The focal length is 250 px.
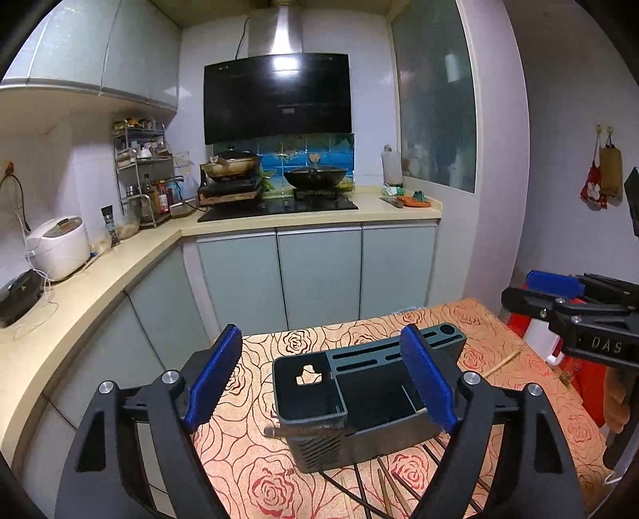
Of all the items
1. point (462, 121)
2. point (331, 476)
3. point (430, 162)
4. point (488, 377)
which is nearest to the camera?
point (331, 476)

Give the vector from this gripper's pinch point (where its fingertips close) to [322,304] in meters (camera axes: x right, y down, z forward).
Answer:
(0.015, 0.156, 1.054)

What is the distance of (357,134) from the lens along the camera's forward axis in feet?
4.494

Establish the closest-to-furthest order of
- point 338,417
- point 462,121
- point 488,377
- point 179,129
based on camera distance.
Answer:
point 338,417
point 488,377
point 462,121
point 179,129

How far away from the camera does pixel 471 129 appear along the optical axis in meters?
0.701

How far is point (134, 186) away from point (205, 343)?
0.916 metres

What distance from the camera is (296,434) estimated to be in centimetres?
17.8

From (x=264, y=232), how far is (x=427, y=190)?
83.6 centimetres

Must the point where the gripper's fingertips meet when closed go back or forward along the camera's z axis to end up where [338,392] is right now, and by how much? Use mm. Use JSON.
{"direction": "forward", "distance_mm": 61}

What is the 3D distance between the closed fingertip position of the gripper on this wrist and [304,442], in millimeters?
143

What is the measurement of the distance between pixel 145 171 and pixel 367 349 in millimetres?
1388

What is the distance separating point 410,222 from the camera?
1.056 metres

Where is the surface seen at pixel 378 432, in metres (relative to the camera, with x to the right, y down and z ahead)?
(0.059, 0.168, 0.201)

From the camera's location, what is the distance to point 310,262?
1.084m

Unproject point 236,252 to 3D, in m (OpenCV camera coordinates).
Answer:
(-0.359, -0.053, 1.028)

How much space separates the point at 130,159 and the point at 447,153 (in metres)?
1.505

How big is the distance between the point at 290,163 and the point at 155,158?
2.670ft

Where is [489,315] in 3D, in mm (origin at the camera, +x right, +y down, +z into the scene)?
(425, 127, 496)

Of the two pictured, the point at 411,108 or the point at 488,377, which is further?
the point at 411,108

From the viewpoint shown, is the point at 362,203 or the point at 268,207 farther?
the point at 362,203

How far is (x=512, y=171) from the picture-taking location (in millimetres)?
701

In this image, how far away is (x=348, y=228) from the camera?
1.036 metres

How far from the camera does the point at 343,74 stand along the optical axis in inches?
43.10

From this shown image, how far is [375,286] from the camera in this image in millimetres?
1173

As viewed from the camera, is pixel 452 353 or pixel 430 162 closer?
pixel 452 353

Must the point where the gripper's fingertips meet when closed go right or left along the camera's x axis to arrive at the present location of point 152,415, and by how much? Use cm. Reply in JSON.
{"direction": "left", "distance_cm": 4.9}

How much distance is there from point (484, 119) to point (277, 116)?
104.2 centimetres
